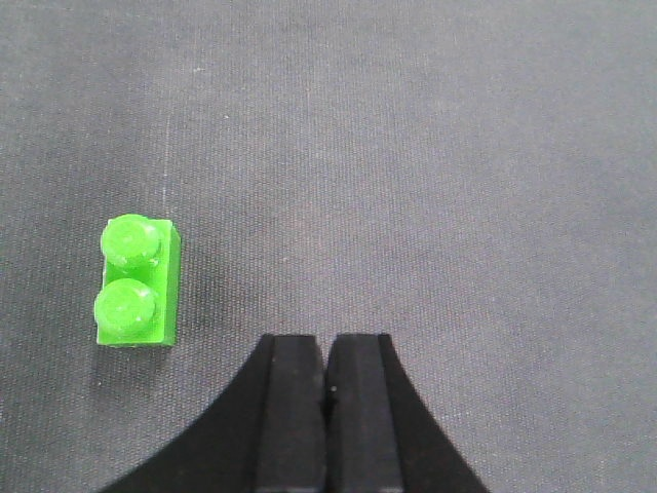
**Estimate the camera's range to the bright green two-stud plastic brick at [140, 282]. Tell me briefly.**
Looks like 24.6 cm.

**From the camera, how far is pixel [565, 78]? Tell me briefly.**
That's 36.3 cm.

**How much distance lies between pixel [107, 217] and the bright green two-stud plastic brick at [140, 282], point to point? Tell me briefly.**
That's roughly 7.1 cm.

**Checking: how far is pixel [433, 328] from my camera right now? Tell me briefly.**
It's 30.1 cm away.

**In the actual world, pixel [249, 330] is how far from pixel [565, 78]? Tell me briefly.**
Best guess: 27.9 cm.

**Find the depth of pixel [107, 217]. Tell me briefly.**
Estimated at 29.8 cm.

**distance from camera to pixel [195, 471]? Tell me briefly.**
Approximately 6.8 cm.

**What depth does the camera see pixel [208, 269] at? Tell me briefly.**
About 29.7 cm.

